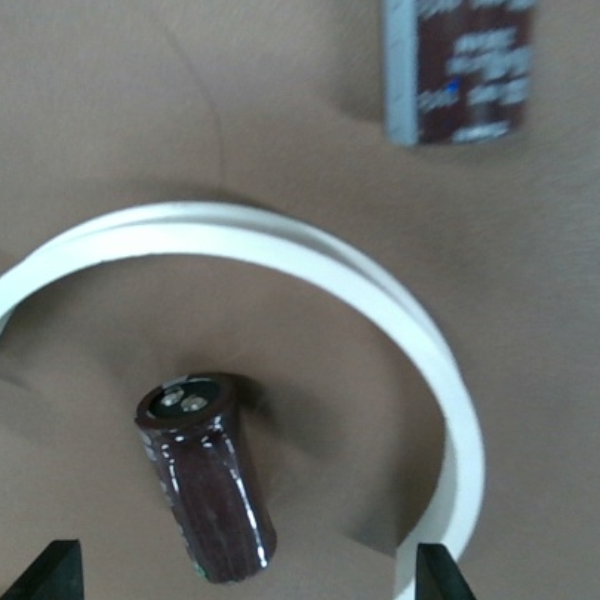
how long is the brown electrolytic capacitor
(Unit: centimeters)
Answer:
6.7
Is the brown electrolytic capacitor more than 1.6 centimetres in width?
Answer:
Yes.
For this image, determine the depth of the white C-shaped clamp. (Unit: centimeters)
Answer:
13.2
